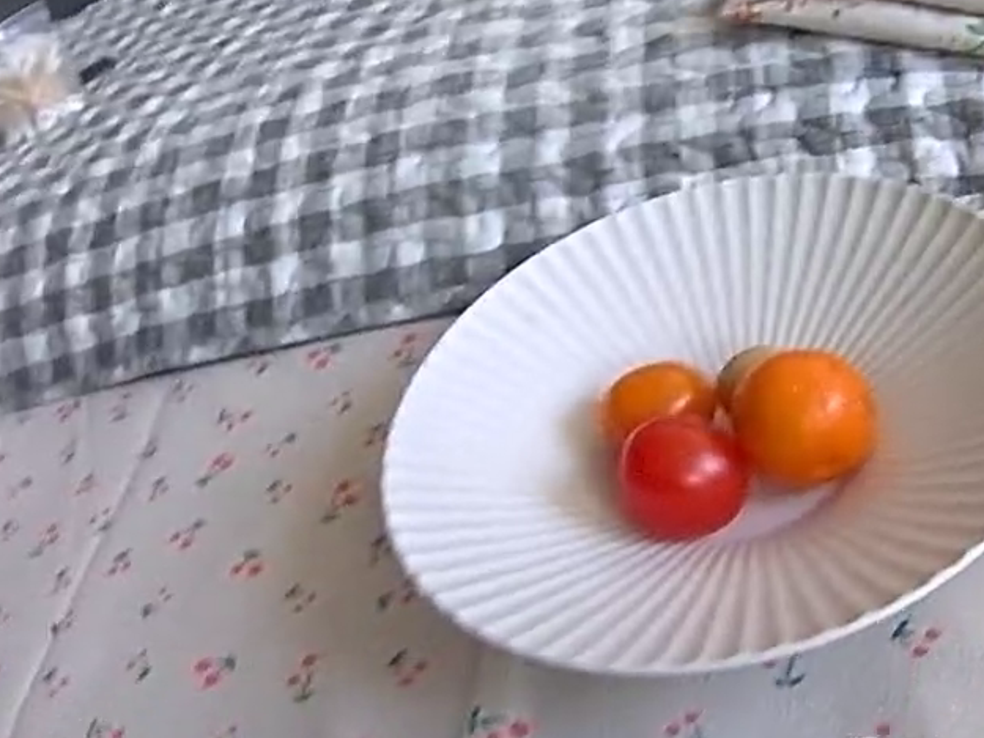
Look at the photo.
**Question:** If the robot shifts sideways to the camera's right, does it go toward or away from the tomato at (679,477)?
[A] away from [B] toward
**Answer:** [B]

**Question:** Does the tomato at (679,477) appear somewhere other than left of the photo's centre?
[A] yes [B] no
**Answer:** [A]

